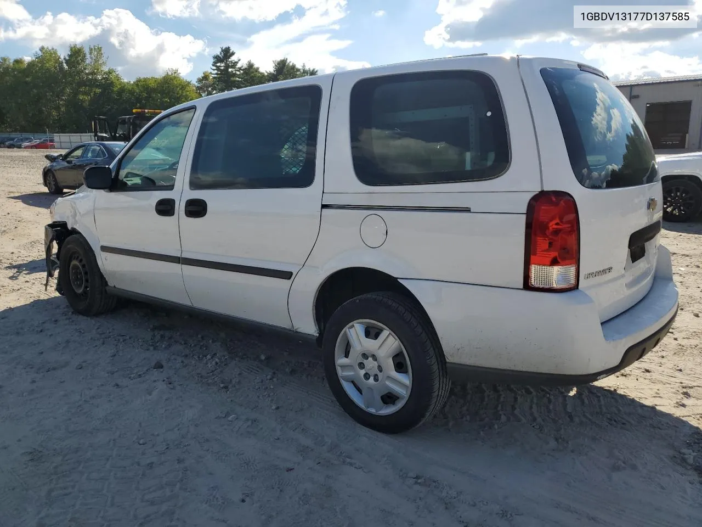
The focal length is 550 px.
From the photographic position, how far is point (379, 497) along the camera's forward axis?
256 centimetres

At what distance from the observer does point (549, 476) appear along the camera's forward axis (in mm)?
2691

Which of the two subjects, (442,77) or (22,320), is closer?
(442,77)

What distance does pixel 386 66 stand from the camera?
3061 millimetres

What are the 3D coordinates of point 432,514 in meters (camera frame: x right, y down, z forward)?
(0.36, 1.12, 2.44)

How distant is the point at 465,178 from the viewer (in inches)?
104

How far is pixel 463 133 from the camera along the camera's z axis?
2705 millimetres

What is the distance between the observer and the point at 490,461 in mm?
2830

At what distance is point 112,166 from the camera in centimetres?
464

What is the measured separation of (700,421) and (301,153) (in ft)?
9.14

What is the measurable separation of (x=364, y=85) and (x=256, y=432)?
206cm

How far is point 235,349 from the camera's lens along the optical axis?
170 inches

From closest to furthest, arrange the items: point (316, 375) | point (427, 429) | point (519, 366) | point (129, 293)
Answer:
point (519, 366)
point (427, 429)
point (316, 375)
point (129, 293)

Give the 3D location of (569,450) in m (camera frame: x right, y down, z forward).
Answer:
(1.15, 0.99, 2.89)

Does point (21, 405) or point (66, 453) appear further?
point (21, 405)

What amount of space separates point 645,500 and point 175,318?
13.2 ft

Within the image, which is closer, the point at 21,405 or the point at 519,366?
the point at 519,366

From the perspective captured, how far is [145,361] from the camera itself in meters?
4.13

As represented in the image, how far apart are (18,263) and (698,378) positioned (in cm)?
771

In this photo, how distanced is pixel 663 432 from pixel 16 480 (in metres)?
3.40

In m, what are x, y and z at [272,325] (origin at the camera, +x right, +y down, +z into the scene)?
(-0.51, 0.40, 3.57)

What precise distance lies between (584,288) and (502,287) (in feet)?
1.21

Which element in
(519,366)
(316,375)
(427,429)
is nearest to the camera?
(519,366)
